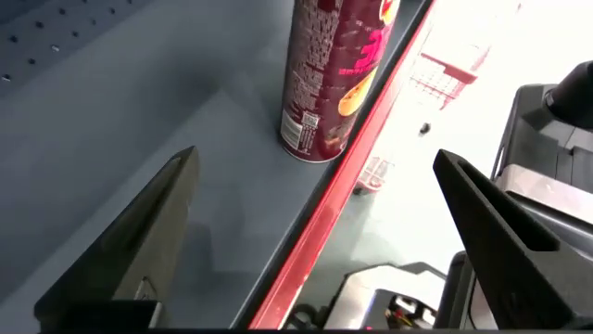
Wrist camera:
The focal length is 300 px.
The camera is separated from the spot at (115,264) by three inches.
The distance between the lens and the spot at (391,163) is fifty-six inches.
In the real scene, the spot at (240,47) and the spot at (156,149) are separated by six inches, point to point.
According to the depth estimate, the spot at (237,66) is thirteen inches from the camera.
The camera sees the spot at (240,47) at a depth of thirteen inches.
